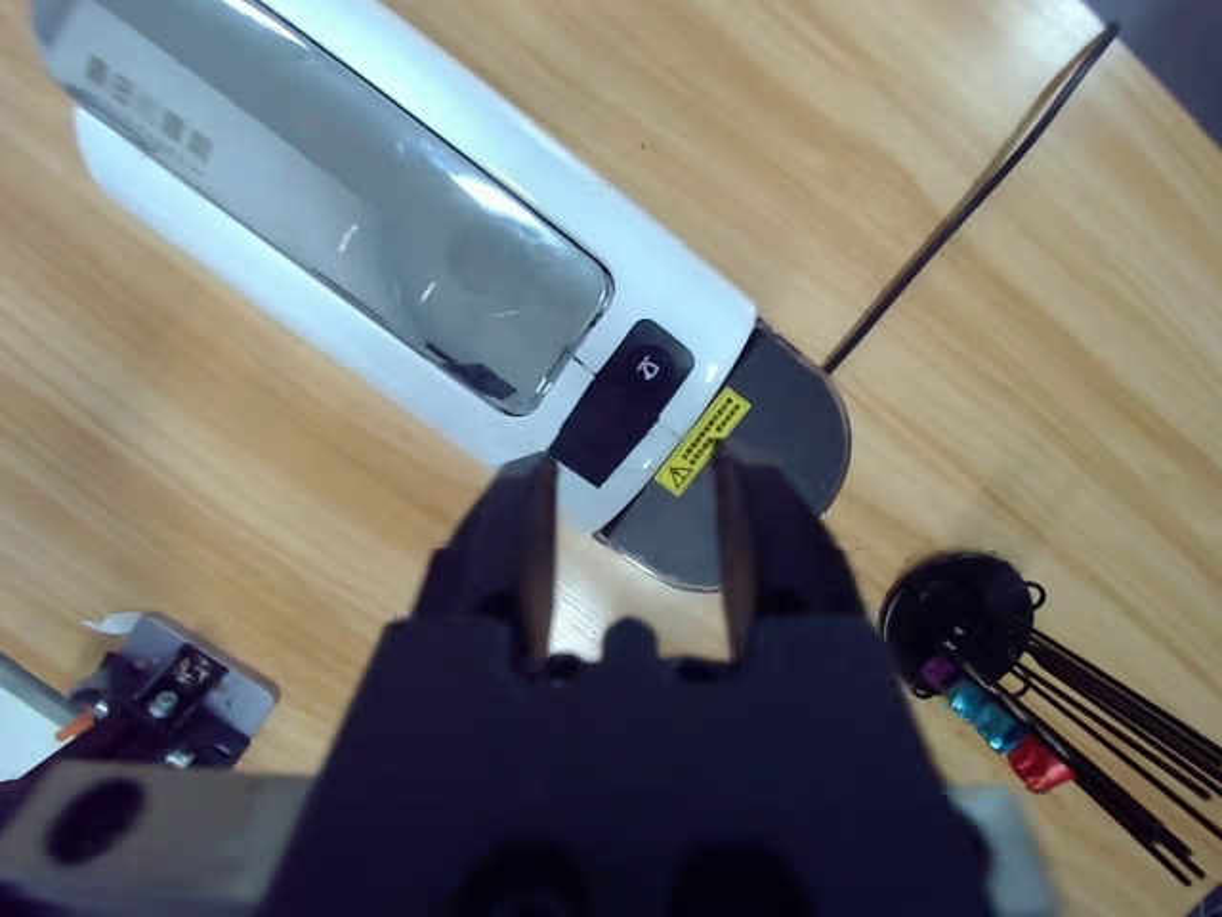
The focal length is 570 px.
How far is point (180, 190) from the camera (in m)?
0.154
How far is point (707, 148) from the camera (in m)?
0.352
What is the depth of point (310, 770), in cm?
42.5
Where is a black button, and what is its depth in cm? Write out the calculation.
Position in the image: (625, 400)
Edges: (575, 470), (669, 335)
Span in the image = sqrt((669 - 575)^2 + (470 - 335)^2) = 165 px
Physical span ≈ 4.7 cm
Distance from the camera = focal length * physical span / span in the image = 570 * 4.7 / 165 = 16.2 cm
